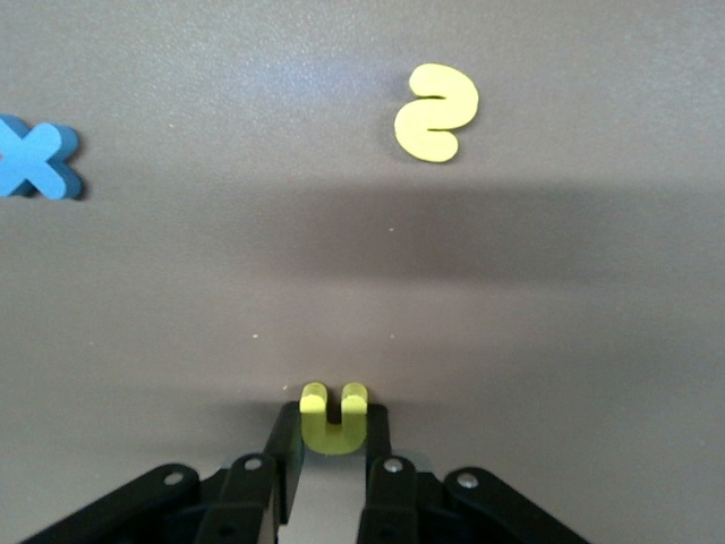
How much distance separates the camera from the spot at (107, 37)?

approximately 12.7 cm

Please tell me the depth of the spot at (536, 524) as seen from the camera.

approximately 9.4 cm

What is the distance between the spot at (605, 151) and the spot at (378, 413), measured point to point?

approximately 10.9 cm

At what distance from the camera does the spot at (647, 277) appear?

approximately 13.8 cm

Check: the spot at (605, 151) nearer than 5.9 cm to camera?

no

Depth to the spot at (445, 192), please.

approximately 13.4 cm

